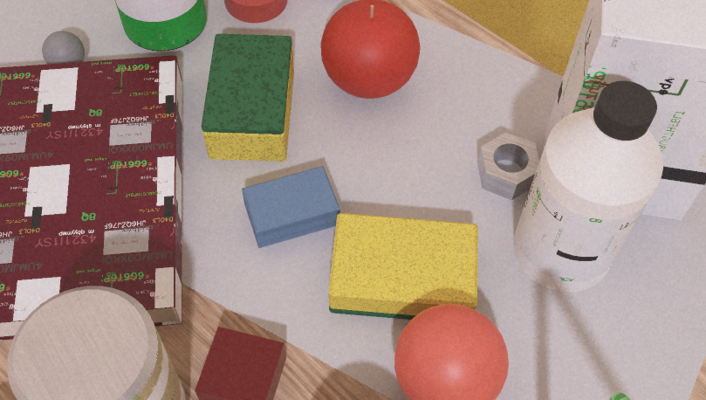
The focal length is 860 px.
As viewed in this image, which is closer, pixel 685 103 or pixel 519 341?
pixel 685 103

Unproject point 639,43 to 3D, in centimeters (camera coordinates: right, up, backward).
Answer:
(15.4, 8.4, -46.4)

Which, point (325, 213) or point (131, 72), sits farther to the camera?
point (131, 72)

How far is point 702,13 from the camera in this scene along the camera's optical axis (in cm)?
47.1

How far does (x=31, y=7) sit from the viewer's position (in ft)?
2.288

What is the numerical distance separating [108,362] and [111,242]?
145 mm

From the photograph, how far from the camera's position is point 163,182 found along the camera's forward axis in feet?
1.901

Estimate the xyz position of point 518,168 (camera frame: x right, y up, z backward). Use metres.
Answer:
(0.119, 0.022, -0.620)

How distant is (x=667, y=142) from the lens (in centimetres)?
53.0

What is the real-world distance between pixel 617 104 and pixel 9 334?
0.392 metres

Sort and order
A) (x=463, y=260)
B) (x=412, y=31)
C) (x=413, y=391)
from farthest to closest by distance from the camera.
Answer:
(x=412, y=31), (x=463, y=260), (x=413, y=391)

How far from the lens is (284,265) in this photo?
0.577 meters

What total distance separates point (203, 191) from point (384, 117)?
0.144 m

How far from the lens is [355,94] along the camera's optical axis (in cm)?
62.7

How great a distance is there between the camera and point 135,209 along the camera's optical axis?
56.8 cm

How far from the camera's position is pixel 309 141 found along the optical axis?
63.0cm

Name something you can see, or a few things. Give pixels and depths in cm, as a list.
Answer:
- ball (63, 48): 63.8 cm
- nut (514, 154): 61.5 cm
- block (241, 371): 51.2 cm

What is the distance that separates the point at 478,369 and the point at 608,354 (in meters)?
0.116
